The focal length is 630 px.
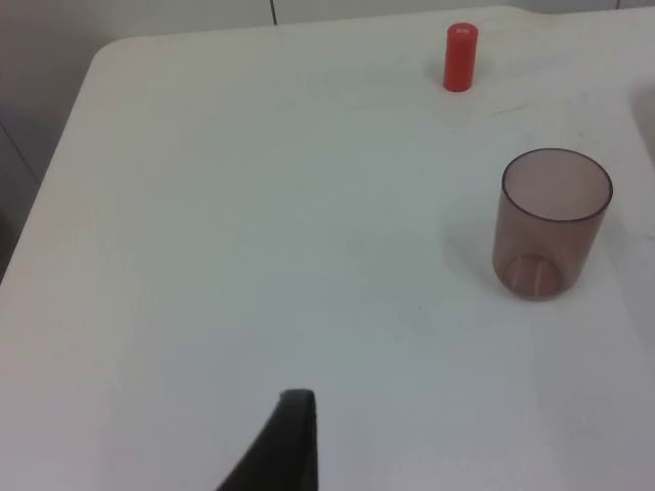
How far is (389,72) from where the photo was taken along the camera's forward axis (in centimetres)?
67.2

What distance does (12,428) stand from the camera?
437 millimetres

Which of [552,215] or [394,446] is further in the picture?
[552,215]

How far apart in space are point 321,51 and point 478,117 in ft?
0.673

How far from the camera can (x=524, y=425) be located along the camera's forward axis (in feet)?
1.336

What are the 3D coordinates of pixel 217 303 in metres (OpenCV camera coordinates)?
(-0.089, 0.037, 0.492)

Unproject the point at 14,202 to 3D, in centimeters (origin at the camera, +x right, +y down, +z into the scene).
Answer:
(-47.9, -8.3, 95.9)

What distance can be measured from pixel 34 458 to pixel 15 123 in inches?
22.64

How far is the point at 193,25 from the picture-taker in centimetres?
75.0

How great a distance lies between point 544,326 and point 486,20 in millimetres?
415

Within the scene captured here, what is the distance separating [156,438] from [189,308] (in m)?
0.106

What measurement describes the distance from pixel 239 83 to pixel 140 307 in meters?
0.299

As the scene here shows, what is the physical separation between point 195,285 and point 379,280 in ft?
0.483

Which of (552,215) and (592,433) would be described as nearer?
(592,433)

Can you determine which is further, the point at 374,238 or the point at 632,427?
the point at 374,238

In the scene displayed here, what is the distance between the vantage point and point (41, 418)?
440 mm

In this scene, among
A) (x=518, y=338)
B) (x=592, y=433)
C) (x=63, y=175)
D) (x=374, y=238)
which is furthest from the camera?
(x=63, y=175)

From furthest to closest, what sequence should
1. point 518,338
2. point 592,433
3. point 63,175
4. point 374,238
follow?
point 63,175
point 374,238
point 518,338
point 592,433

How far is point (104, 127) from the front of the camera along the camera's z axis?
652mm

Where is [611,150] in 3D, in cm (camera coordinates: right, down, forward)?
(24.9, -9.4, 56.3)

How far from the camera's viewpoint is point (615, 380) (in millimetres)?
422

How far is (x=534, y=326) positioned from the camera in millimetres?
454

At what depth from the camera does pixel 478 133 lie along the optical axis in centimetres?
59.5
